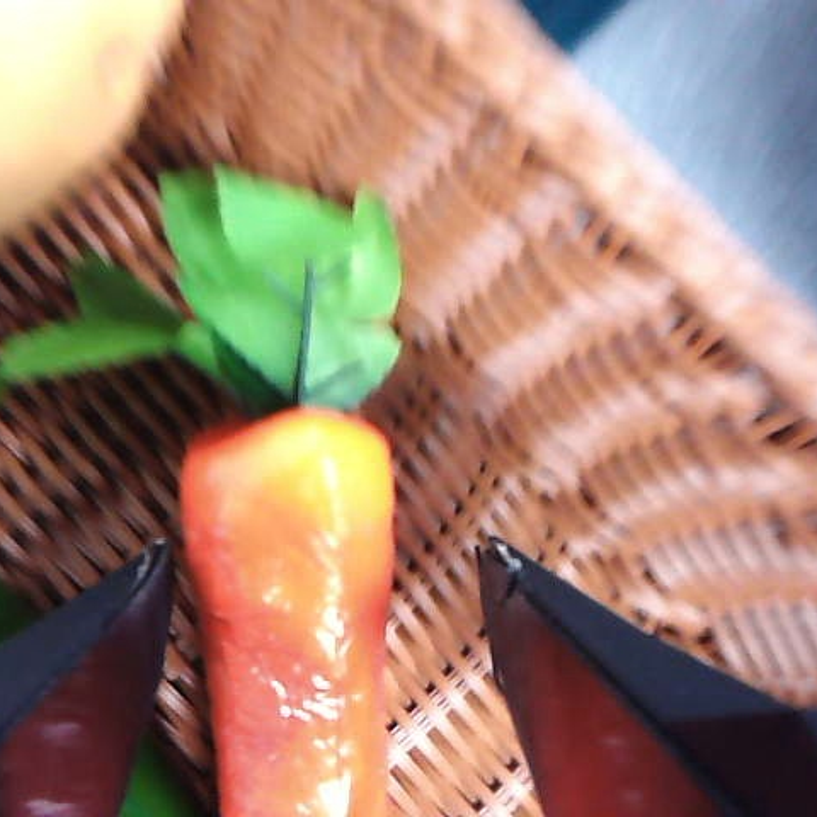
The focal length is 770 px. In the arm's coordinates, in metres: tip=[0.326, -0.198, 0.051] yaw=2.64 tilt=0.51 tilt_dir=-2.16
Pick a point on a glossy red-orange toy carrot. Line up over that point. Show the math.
Glossy red-orange toy carrot: pixel (286, 594)
Going straight down, the gripper lands at: (328, 565)
Offset right in the image: about -0.008 m
Offset up in the image: about -0.004 m
Image right, in the arm's axes = (cos(yaw), sin(yaw)) = (cos(2.64), sin(2.64)) = (-0.877, 0.481)
Image up, in the arm's axes = (-sin(yaw), cos(yaw)) = (-0.481, -0.877)
Move = offset right * image right + offset up * image up = -0.008 * (-0.877, 0.481) + (-0.004) * (-0.481, -0.877) = (0.009, 0.000) m
Target = tip + move = (0.326, -0.198) + (0.009, 0.000) = (0.335, -0.198) m
Distance to move = sqrt(0.009^2 + 0.000^2) = 0.009 m
Lined up before moving (within 0.02 m)? 0.009 < 0.02, so yes
